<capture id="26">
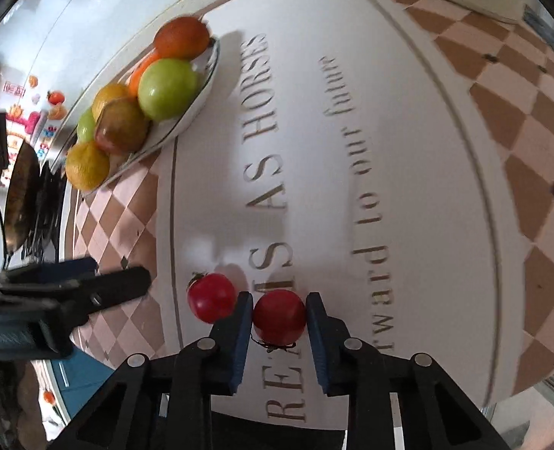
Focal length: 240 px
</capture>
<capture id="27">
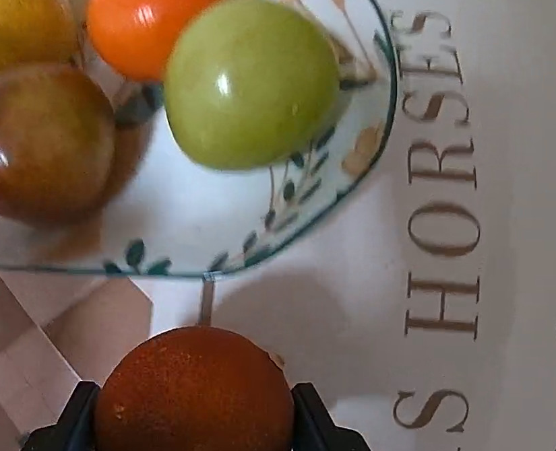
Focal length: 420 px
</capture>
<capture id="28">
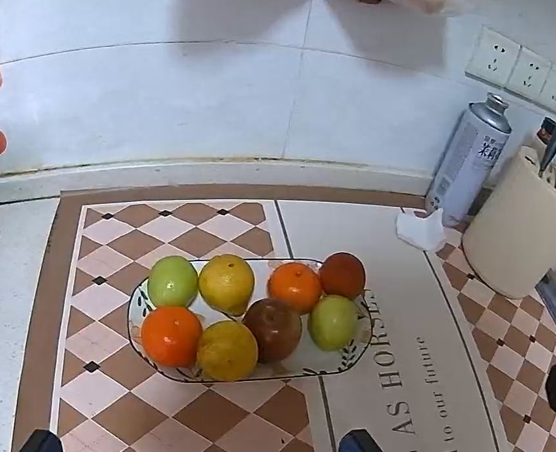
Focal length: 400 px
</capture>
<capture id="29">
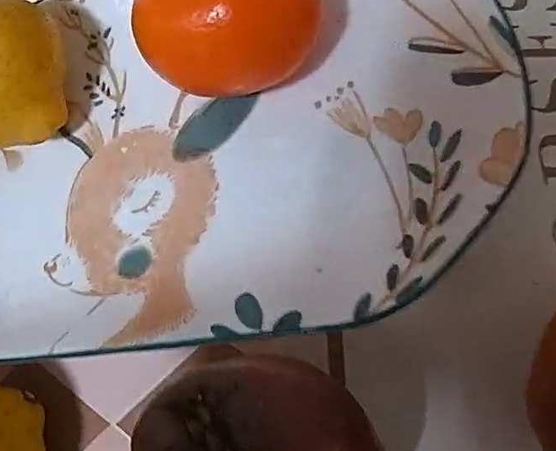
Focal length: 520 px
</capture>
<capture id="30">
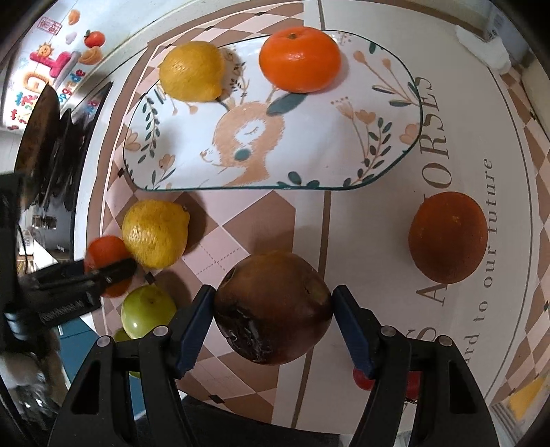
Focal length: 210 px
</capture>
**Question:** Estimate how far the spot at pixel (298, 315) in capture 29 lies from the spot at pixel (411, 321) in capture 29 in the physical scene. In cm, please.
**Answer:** Looks like 3.9 cm.

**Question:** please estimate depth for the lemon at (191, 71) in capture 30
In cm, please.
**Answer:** About 12.0 cm.

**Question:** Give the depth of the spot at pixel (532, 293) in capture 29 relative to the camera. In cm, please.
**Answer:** 14.5 cm or so.

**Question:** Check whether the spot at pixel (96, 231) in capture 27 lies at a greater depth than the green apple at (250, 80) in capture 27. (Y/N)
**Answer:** Y

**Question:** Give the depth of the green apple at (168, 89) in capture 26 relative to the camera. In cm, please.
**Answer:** I'd estimate 15.3 cm.

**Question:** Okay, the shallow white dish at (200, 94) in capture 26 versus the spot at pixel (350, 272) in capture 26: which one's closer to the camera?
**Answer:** The spot at pixel (350, 272) in capture 26, I think.

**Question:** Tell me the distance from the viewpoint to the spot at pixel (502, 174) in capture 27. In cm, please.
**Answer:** It's 14.5 cm away.

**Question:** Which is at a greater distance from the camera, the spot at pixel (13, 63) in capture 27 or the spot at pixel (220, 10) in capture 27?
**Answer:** It's the spot at pixel (13, 63) in capture 27.

